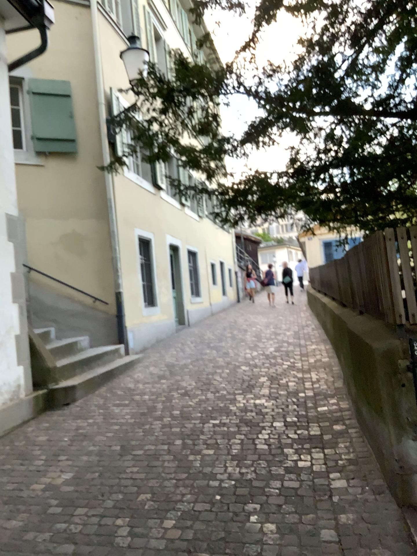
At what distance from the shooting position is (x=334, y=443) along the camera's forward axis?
3529mm

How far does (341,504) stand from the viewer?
269 centimetres

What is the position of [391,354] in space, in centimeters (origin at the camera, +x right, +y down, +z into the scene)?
(106, 47, 268)

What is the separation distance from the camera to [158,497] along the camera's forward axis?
9.69 feet

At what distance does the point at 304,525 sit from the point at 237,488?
57cm

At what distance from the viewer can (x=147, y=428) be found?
4.20 metres

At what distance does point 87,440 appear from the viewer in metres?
3.98

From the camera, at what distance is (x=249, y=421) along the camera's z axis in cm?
420

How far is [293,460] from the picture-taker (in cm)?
333

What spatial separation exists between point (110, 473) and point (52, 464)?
0.53 m

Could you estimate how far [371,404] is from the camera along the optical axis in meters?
2.88

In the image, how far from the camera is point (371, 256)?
299 centimetres

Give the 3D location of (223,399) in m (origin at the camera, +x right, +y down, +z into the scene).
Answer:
(0.17, 1.35, 4.91)

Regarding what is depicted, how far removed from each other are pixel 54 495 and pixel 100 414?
1.54 meters

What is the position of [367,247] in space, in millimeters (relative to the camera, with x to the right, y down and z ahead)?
(1021, -156, 2980)
